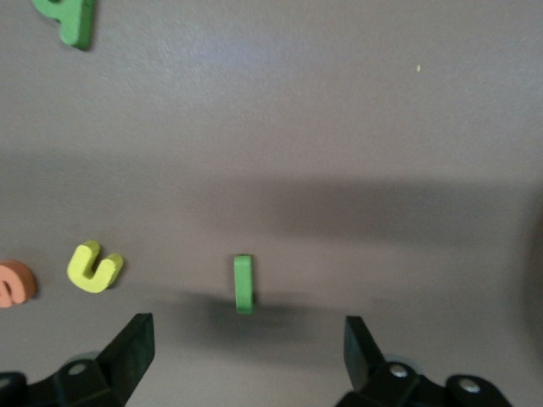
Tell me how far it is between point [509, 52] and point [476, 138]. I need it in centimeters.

~4.0 centimeters

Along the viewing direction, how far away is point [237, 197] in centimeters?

~16.8 centimeters

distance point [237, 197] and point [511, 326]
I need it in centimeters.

~16.1 centimeters

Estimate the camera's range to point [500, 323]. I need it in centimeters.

~17.3 centimeters

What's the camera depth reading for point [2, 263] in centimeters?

~17.9 centimeters

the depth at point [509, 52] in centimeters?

~14.7 centimeters

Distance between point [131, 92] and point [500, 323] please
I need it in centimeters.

~22.5 centimeters

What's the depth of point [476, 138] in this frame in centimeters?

~15.5 centimeters

